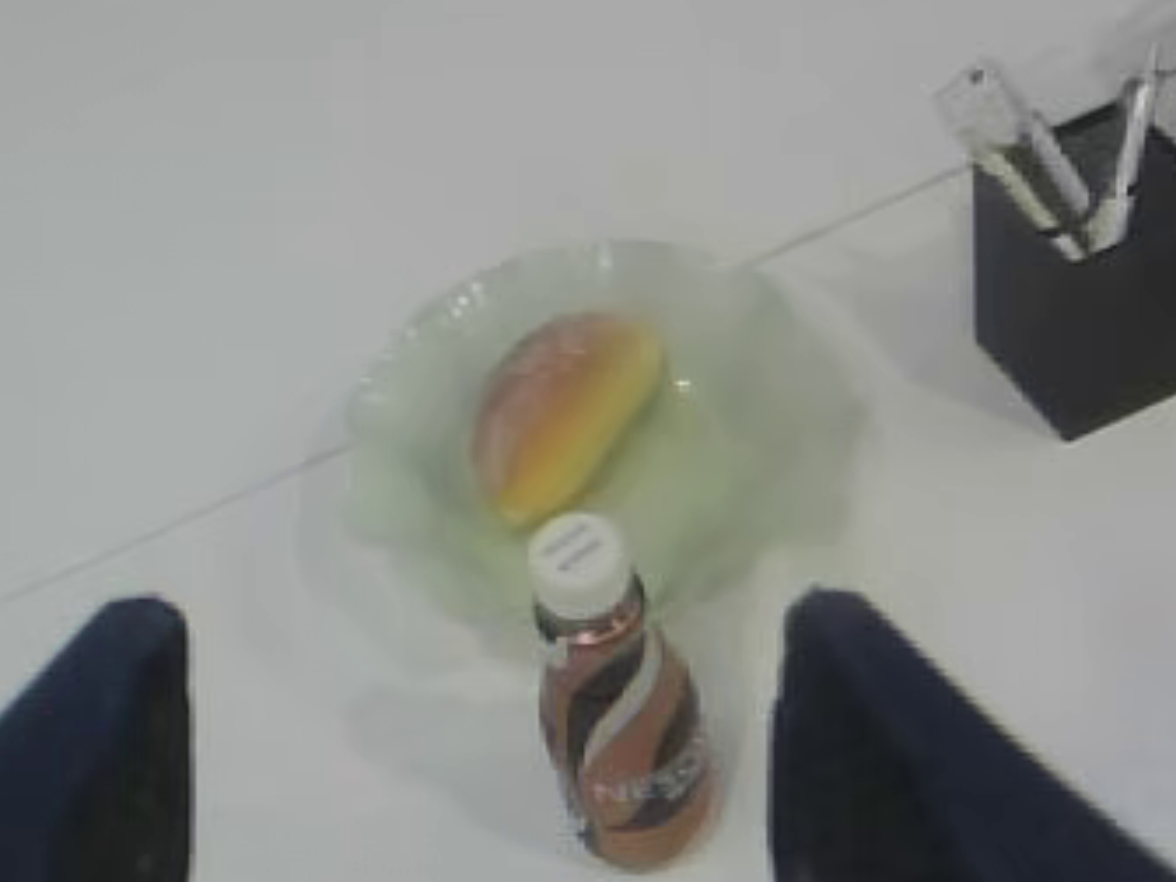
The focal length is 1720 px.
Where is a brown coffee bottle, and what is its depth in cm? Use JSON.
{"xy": [621, 708], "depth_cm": 56.9}
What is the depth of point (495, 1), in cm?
103.7
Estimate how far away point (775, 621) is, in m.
0.699
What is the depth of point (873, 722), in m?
0.098
